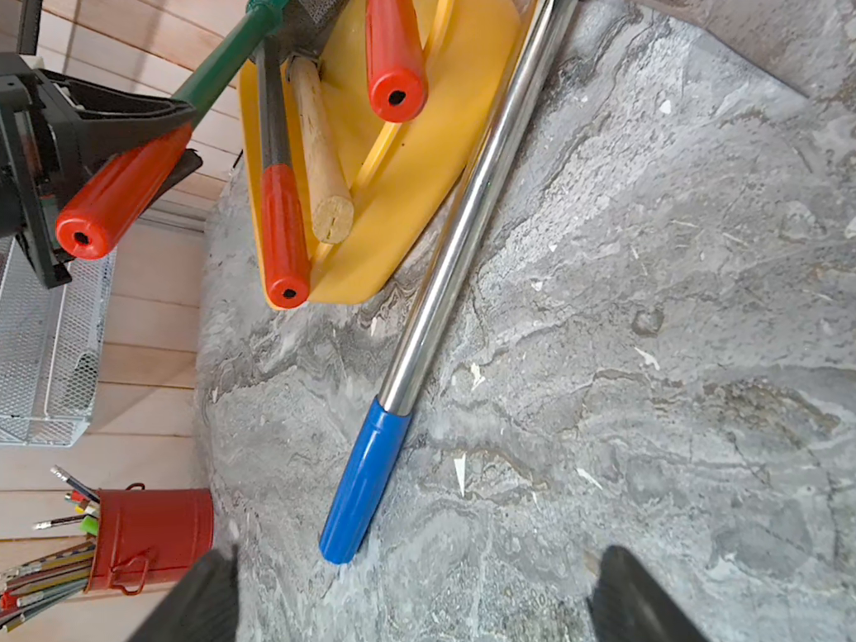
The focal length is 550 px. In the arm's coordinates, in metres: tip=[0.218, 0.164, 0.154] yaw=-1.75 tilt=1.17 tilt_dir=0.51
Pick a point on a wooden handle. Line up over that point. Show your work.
Wooden handle: at (322, 154)
Going straight down, the gripper lands at: (820, 533)
Gap right in the image ~ -0.193 m
Gap up in the image ~ 0.184 m
Image right, in the arm's axes = (cos(yaw), sin(yaw)) = (cos(-1.75), sin(-1.75)) = (-0.178, -0.984)
Image up, in the arm's axes = (-sin(yaw), cos(yaw)) = (0.984, -0.178)
Move = gap right * image right + gap up * image up = -0.193 * (-0.178, -0.984) + 0.184 * (0.984, -0.178) = (0.215, 0.157) m
Goal = tip + move = (0.218, 0.164) + (0.215, 0.157) = (0.433, 0.321) m
Length of the move = sqrt(0.215**2 + 0.157**2) = 0.266 m
Lined up before the move (within 0.02 m)? 0.266 >= 0.02, so no
